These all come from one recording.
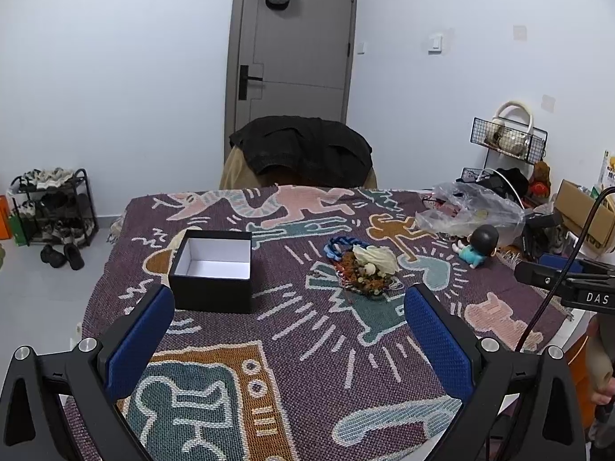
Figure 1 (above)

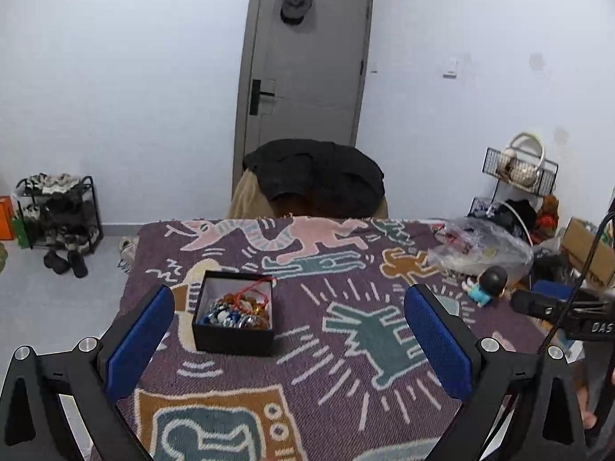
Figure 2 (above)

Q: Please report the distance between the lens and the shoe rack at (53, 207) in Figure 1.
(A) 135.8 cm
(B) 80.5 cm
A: A
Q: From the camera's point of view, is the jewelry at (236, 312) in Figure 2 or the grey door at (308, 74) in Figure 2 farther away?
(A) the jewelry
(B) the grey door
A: B
